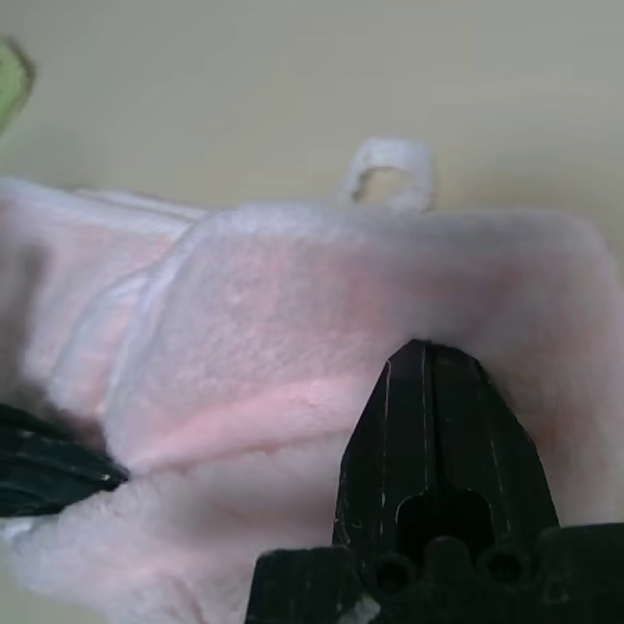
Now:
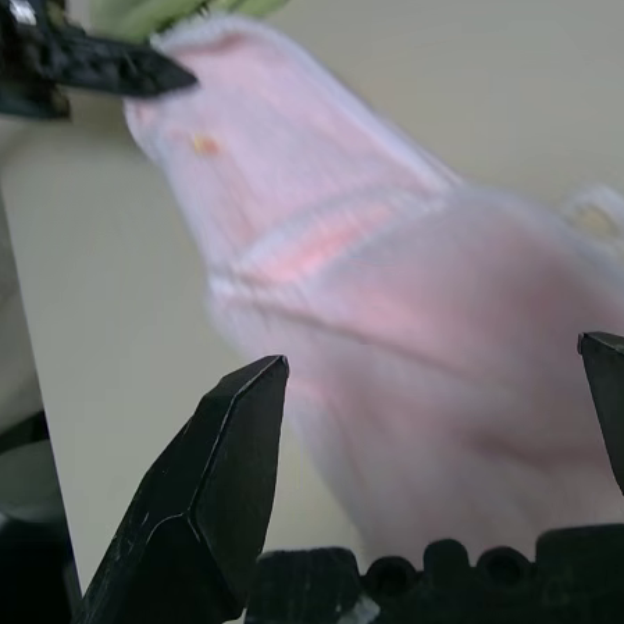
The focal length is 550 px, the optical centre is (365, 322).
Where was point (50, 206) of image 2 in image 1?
out of view
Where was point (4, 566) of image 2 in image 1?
out of view
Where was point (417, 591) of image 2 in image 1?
on the gripper
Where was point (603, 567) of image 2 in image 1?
on the gripper
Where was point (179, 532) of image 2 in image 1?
on the gripper
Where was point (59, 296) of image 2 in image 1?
out of view
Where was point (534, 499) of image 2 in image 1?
hidden
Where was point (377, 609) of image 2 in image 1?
on the gripper
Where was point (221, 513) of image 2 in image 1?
on the gripper
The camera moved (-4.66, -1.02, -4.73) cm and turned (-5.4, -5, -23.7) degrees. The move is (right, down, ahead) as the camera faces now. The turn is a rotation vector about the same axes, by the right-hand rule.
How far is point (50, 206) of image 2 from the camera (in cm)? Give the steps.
In image 1: out of view, so can't triangulate
Estimated depth: about 35.5 cm
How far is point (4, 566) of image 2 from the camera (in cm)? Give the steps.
In image 1: out of view, so can't triangulate
Estimated depth: about 43.0 cm
